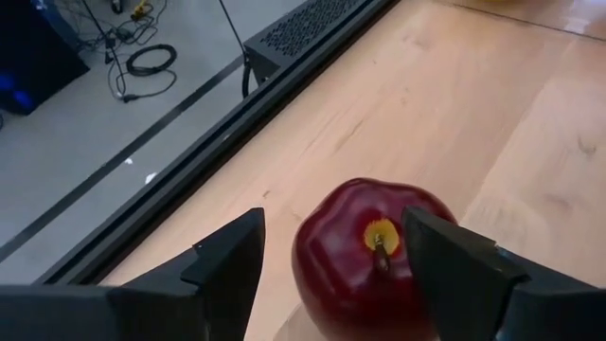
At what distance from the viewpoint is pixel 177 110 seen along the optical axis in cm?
153.8

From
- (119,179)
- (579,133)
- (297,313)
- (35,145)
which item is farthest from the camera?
(35,145)

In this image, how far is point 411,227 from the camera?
98mm

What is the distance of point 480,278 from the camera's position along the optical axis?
6.6 cm

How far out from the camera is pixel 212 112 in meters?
1.49

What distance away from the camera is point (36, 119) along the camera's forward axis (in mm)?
1664

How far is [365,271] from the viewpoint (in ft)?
0.34

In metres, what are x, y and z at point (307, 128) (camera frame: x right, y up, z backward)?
(0.002, 0.036, -0.245)

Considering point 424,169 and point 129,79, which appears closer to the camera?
point 424,169

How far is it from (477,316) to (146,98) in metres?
1.84

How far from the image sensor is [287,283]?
0.18 metres

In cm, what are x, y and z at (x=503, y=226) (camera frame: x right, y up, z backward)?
(11.9, -3.2, -18.2)

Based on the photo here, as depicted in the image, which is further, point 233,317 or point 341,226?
point 341,226

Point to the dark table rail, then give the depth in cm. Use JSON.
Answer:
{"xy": [189, 170], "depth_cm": 21.3}

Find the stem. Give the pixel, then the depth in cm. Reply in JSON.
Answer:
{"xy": [381, 248], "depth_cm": 10.5}

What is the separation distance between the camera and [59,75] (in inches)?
69.14

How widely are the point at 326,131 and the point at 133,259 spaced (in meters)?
0.16

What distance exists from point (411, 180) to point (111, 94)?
1.93m

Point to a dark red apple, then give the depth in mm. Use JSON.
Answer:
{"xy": [350, 270], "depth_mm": 104}

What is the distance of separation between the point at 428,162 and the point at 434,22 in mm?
165
